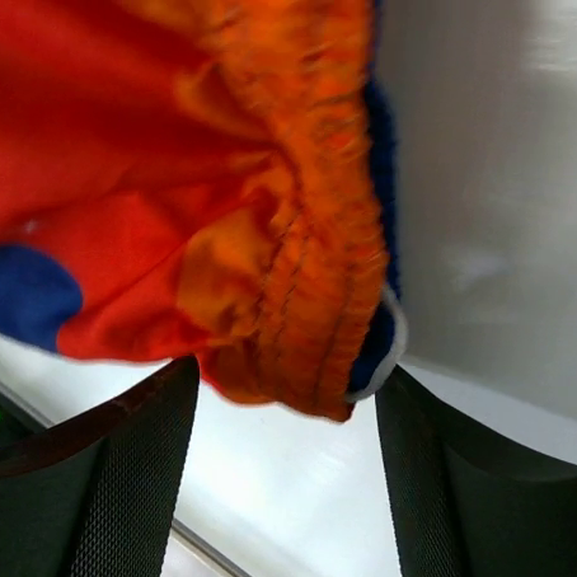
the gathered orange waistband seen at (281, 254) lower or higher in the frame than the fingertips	higher
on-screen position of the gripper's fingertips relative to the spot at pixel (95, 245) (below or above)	below
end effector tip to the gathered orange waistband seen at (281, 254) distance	45 millimeters
